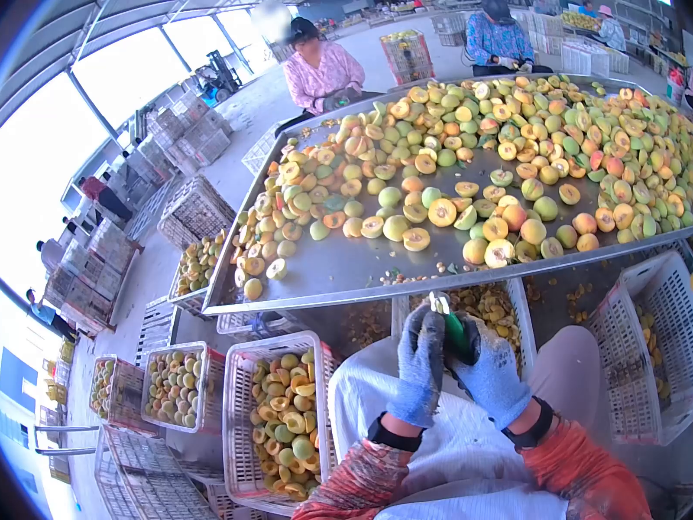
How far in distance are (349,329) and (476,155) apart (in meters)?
0.797

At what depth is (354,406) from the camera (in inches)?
17.92

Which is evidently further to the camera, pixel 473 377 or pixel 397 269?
pixel 397 269

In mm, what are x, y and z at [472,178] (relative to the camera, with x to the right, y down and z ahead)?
(351, -233, 665)

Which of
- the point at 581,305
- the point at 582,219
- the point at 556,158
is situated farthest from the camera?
the point at 581,305

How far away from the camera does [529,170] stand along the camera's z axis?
573mm

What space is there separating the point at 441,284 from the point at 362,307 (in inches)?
22.56

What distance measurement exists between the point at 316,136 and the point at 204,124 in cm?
344.1

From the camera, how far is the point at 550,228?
0.509 metres

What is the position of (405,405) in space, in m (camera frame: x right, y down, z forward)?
(0.064, 0.161, 0.258)

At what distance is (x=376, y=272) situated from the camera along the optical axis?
631mm

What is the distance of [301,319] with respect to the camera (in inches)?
38.97

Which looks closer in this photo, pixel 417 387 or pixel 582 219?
pixel 417 387

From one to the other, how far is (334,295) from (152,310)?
69.41 inches

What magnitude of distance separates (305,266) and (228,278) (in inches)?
11.70

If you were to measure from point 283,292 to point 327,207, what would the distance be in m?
0.280

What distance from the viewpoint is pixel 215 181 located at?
2.857m

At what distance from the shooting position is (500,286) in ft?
2.412

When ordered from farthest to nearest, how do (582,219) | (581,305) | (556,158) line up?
1. (581,305)
2. (556,158)
3. (582,219)

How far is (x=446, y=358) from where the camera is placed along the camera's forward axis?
27.0 cm

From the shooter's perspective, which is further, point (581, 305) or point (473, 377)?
point (581, 305)

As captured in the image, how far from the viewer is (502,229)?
50.2 centimetres

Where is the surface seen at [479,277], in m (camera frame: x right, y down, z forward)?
(0.254, 0.032, 0.465)
